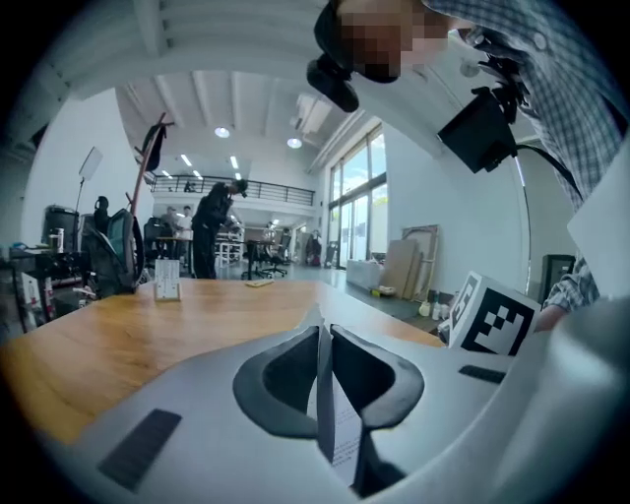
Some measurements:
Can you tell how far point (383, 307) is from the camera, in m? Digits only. 1.94
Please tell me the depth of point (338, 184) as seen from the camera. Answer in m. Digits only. 4.96
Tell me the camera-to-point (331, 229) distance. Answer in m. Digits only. 5.22
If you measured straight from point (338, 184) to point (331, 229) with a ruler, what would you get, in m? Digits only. 1.63
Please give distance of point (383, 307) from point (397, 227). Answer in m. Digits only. 1.61
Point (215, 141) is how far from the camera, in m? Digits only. 3.92
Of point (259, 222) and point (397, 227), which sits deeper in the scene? point (259, 222)
